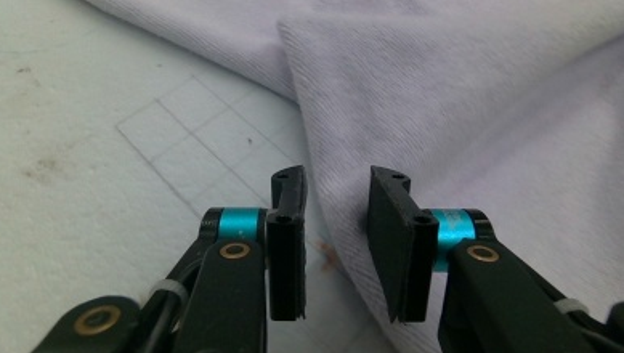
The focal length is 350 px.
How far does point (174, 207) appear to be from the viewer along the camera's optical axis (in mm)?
121

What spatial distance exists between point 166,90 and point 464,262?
0.133 metres

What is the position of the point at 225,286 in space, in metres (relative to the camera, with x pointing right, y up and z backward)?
(-0.015, -0.019, -0.060)

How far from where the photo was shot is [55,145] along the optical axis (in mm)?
130

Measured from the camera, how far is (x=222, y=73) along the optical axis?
0.155 m

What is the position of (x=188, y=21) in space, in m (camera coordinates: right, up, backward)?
(-0.059, 0.074, -0.164)

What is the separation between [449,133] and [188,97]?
106 mm

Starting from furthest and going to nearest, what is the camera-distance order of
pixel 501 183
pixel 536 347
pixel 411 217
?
1. pixel 501 183
2. pixel 411 217
3. pixel 536 347

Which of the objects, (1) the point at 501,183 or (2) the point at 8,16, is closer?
(1) the point at 501,183

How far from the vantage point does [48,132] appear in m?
0.132

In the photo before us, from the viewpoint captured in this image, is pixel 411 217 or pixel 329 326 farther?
pixel 329 326

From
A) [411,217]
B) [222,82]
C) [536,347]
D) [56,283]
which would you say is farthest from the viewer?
[222,82]

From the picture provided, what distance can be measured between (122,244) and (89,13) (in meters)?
0.126

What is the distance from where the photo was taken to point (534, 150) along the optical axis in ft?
0.476

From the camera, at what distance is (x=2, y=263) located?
10.7cm

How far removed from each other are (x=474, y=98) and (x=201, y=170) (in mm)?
106

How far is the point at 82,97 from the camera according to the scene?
0.142 metres

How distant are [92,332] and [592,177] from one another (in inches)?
6.71

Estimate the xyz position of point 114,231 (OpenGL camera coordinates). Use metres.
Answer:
(-0.067, -0.019, -0.115)

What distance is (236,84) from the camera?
0.153 meters

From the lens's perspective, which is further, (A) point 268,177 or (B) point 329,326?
(A) point 268,177

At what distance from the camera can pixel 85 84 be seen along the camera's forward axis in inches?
5.75
